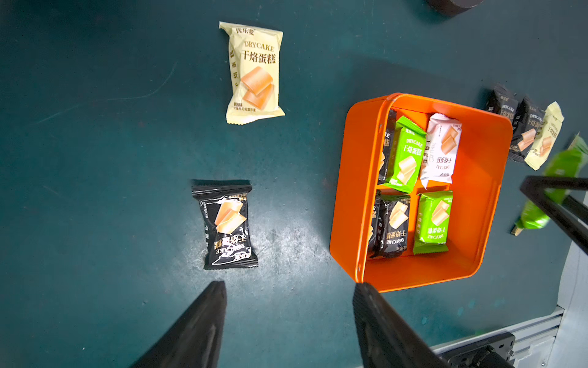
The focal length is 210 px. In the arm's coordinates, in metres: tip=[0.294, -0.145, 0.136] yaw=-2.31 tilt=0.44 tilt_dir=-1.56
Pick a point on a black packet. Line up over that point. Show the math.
Black packet: pixel (227, 226)
Where the gripper would land: (251, 210)
Gap right in the image ≈ -0.025 m
Gap up in the image ≈ -0.007 m
Image right, in the arm's axes = (cos(yaw), sin(yaw)) = (cos(-2.31), sin(-2.31)) = (-0.674, -0.739)
Image up, in the arm's axes = (-sin(yaw), cos(yaw)) = (0.739, -0.674)
Move = gap right × image right + gap up × image up = -0.025 × (-0.674, -0.739) + (-0.007) × (0.739, -0.674) = (0.012, 0.023) m
New position = tip + move = (0.294, -0.145) + (0.012, 0.023) = (0.306, -0.122) m
Distance to move = √(0.012² + 0.023²) = 0.026 m
Already lined up (within 0.02 m)? 0.026 ≥ 0.02, so no
